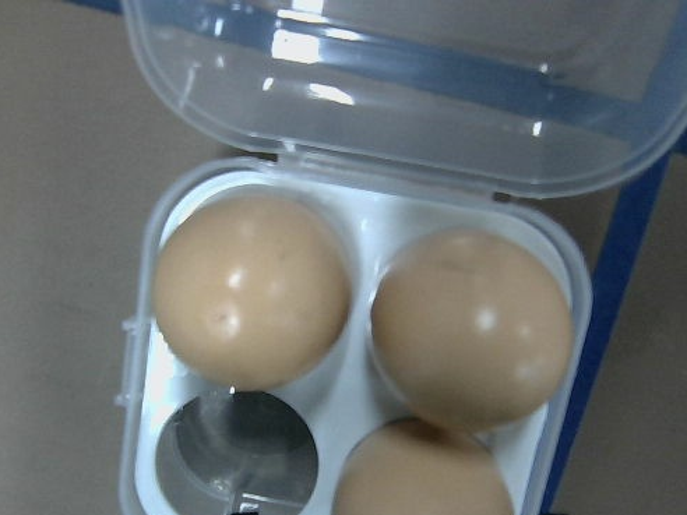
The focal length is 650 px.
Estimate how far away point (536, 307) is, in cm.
12.7
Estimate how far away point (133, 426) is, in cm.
15.9
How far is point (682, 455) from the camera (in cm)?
18.7
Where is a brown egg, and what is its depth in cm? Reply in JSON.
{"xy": [471, 321], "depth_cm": 12.5}
